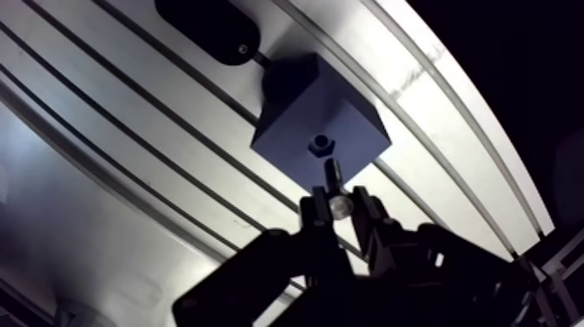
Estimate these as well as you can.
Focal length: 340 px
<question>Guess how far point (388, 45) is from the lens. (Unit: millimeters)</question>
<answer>About 260 mm.</answer>
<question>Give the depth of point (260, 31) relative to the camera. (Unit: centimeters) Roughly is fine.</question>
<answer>About 26 cm.</answer>
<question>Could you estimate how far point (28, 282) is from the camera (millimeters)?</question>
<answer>About 522 mm.</answer>
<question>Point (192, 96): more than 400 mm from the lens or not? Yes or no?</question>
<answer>No.</answer>
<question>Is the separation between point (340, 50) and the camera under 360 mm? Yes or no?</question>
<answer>Yes.</answer>
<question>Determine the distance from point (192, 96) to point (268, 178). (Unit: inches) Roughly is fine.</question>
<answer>About 4 in.</answer>
